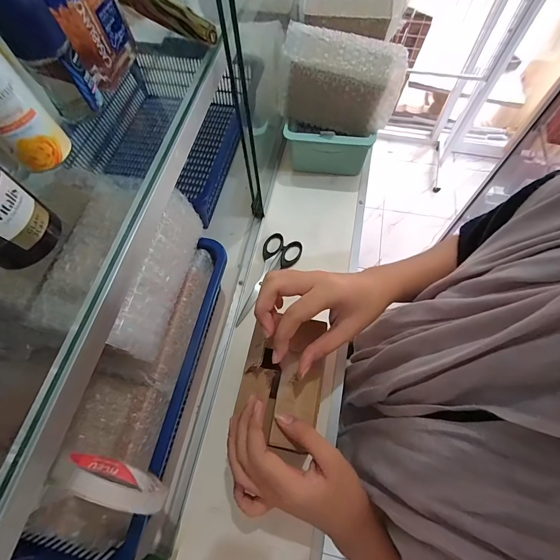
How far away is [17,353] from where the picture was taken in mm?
299

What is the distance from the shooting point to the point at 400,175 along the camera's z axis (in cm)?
185.7

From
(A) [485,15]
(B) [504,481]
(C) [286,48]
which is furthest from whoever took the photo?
(A) [485,15]

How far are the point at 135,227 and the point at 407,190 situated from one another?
1.799 meters

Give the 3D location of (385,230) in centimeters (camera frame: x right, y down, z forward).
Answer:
(57.1, -26.6, 169.8)

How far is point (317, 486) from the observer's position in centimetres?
25.7

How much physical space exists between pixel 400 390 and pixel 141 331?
0.787ft

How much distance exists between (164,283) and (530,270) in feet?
0.983

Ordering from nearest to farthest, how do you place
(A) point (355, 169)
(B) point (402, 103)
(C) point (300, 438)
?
(C) point (300, 438), (A) point (355, 169), (B) point (402, 103)

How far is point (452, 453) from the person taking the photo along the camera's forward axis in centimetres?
23.2

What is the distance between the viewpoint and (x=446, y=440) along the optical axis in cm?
24.0

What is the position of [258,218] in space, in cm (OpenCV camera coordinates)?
(-3.4, -10.0, 51.1)

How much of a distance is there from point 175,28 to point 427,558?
0.482m

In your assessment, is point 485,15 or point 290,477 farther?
point 485,15

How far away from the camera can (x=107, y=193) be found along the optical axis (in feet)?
1.032

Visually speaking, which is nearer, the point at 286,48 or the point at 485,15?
the point at 286,48

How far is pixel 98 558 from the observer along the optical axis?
280mm

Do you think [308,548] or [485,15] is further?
[485,15]

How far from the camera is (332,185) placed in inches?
20.93

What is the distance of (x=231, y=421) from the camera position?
0.301 metres

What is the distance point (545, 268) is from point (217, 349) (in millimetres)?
370

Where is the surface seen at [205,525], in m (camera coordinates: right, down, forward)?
(-0.081, 0.268, 0.342)

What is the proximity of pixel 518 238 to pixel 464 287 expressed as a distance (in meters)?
0.054
